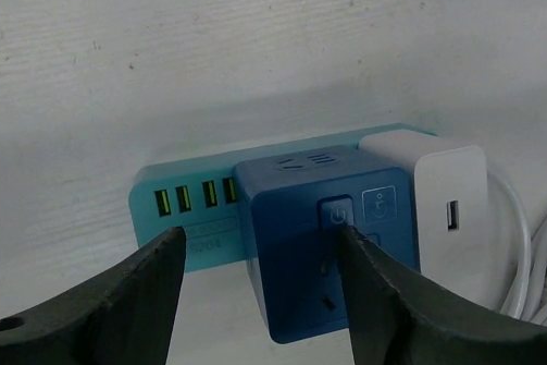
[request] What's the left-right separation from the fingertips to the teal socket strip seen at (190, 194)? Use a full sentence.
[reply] Compared with the fingertips, the teal socket strip seen at (190, 194) sits off to the side by 3.6 cm left.
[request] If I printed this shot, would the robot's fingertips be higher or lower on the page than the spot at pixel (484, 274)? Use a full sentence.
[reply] The robot's fingertips are higher in the shot.
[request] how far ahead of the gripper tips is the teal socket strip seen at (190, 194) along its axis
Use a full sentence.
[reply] Measured along the approach axis, the fingertips are short of the teal socket strip seen at (190, 194) by 3.8 cm.
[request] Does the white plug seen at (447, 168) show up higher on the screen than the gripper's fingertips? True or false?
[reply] True.
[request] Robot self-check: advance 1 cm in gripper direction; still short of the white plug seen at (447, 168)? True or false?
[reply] true
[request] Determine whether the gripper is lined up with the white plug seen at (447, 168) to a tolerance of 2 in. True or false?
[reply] false
